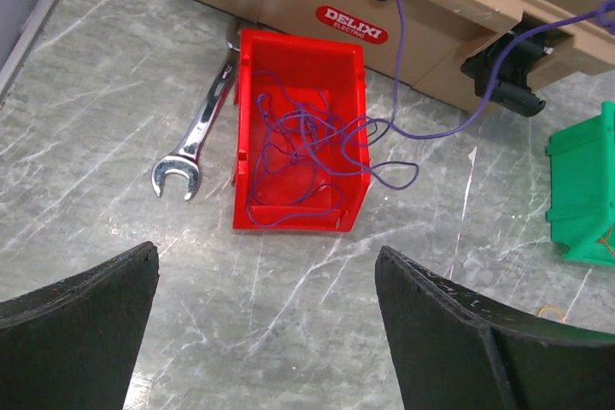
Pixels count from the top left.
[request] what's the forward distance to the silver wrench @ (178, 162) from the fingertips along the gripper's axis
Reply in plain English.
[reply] The gripper's remaining advance to be level with the silver wrench @ (178, 162) is 189 millimetres.
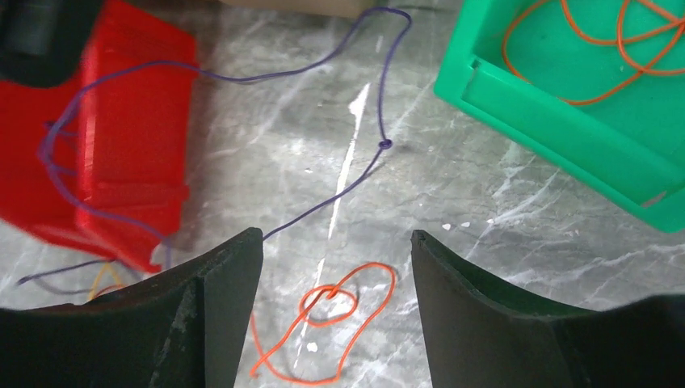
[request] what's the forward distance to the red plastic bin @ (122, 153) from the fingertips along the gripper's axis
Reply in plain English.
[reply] The gripper's remaining advance to be level with the red plastic bin @ (122, 153) is 69 millimetres.
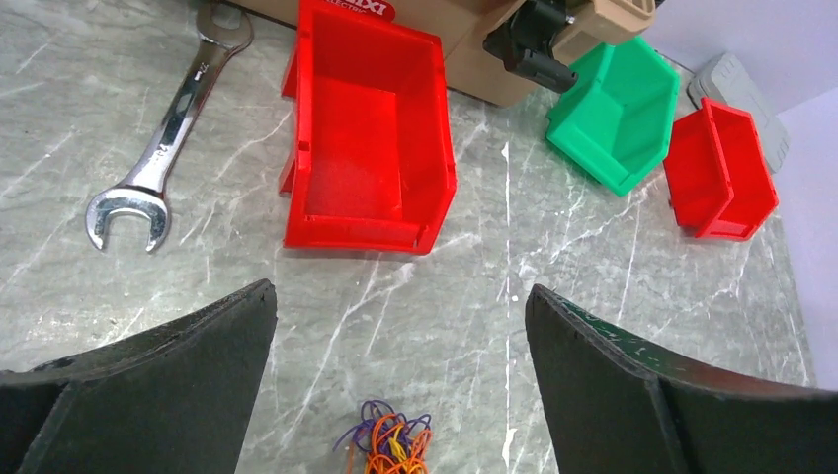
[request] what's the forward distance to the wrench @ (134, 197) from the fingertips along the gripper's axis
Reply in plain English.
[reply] The gripper's remaining advance to be level with the wrench @ (134, 197) is 125 millimetres.
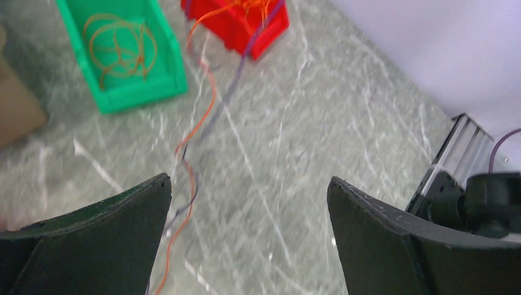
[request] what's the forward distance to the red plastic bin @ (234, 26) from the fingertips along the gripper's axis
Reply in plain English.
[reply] The gripper's remaining advance to be level with the red plastic bin @ (234, 26) is 349 millimetres.
